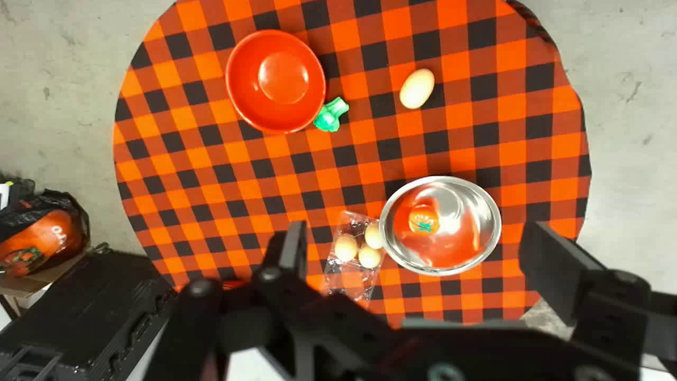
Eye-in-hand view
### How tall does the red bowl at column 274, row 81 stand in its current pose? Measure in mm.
It's 49 mm tall.

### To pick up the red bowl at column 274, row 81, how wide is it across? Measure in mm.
Close to 159 mm.

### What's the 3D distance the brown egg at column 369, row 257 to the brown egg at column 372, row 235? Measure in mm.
It's about 50 mm.

